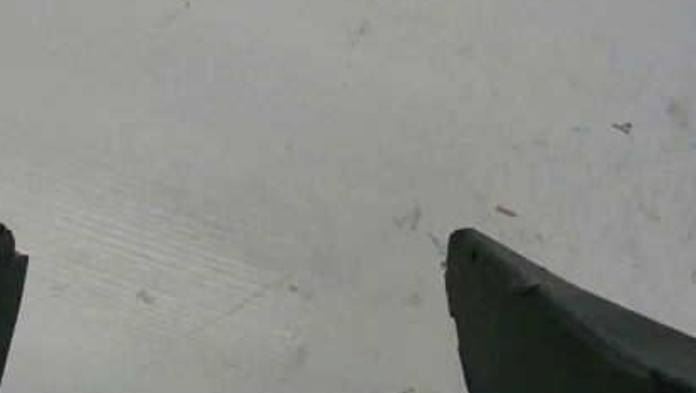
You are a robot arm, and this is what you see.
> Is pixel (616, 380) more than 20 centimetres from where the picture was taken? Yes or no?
No.
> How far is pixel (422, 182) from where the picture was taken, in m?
Around 0.392 metres.
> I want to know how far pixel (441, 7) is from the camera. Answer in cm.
Around 41.7 centimetres.
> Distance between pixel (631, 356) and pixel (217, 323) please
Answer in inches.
Around 11.0 inches.
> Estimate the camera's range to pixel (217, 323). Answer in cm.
Around 34.7 centimetres.
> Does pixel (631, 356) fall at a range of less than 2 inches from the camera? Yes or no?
No.
